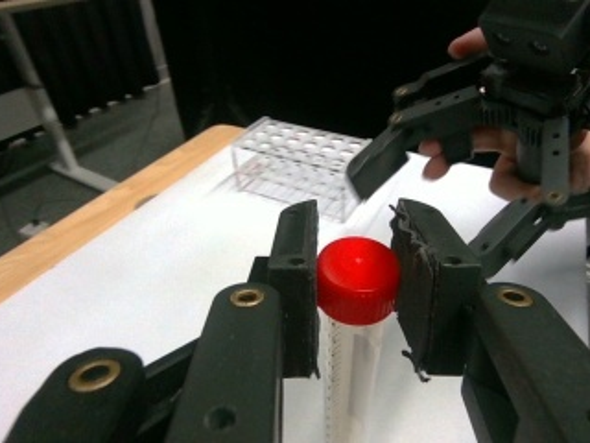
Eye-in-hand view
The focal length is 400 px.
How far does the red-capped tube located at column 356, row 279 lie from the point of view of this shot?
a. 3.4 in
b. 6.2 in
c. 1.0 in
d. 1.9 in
a
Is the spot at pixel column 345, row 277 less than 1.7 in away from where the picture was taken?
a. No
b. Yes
a
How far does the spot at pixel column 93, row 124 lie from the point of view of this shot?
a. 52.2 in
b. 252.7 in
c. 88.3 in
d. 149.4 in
c
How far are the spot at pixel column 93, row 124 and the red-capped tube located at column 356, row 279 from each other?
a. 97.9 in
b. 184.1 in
a
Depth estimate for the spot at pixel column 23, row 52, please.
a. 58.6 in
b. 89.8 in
a
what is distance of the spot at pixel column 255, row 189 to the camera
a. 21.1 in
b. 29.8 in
a
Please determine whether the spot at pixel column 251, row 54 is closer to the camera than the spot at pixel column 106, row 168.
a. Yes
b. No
a
